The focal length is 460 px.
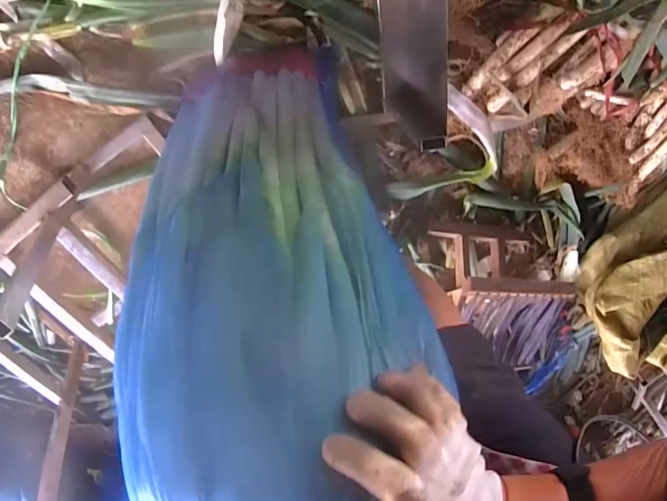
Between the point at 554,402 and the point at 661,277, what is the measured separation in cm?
75.4

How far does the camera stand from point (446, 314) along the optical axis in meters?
0.618

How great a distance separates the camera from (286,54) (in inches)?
24.76

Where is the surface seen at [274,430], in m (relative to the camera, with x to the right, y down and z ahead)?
(-0.034, 0.110, 0.265)

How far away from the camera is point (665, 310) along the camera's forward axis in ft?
2.774

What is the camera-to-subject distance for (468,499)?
25.2 cm

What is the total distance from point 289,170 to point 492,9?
0.529 m

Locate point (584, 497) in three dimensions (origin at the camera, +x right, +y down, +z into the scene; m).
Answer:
(0.184, 0.178, 0.261)

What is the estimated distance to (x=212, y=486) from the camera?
0.256 meters

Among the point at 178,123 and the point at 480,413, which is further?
the point at 178,123

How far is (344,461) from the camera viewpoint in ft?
0.772

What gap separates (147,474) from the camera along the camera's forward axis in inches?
11.16

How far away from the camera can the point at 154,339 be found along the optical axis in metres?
0.321

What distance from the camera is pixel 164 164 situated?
0.505m

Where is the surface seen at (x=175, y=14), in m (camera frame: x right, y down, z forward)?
(-0.225, -0.342, 0.579)

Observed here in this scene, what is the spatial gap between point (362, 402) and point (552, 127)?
78.8 cm

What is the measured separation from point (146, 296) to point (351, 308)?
0.558 feet

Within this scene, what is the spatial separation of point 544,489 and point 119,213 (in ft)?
2.455

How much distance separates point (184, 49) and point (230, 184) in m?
0.338
